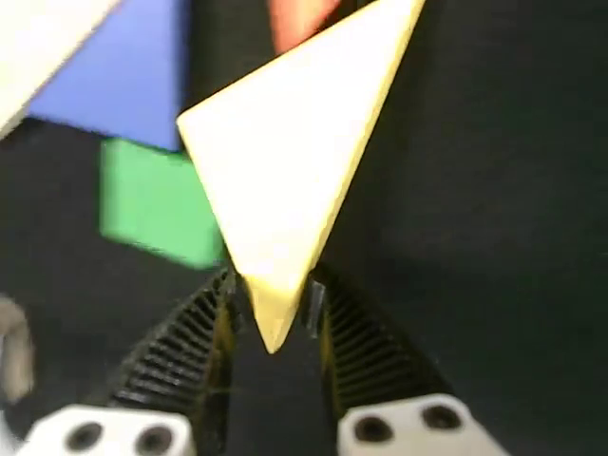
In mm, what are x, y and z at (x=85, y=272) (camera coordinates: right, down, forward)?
(-84, 20, 169)

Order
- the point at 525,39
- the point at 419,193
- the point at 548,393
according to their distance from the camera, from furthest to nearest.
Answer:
the point at 548,393 → the point at 419,193 → the point at 525,39

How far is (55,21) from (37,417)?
0.21m

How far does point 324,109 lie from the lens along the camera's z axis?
0.11m

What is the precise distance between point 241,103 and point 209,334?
5.9cm

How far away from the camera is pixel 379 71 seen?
10.1 cm

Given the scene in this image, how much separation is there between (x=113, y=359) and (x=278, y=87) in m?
0.15

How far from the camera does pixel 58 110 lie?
134mm

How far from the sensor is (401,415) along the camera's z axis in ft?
0.25

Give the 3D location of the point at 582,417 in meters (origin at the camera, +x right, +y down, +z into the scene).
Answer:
(0.111, 0.076, 0.167)

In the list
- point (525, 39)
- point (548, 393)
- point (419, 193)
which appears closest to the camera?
point (525, 39)

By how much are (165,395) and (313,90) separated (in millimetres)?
75

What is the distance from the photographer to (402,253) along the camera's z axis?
5.58 inches

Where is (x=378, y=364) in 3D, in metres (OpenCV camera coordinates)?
(0.017, 0.030, 0.091)

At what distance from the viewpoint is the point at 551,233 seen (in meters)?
0.13

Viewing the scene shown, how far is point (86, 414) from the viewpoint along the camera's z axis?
75 mm

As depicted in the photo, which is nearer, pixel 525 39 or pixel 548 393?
pixel 525 39

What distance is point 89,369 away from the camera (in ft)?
0.66

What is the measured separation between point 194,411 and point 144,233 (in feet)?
0.28

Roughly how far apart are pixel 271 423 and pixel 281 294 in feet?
0.35

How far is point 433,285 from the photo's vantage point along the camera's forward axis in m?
0.15

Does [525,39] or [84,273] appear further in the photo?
[84,273]

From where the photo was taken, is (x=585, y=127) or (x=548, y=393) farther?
(x=548, y=393)
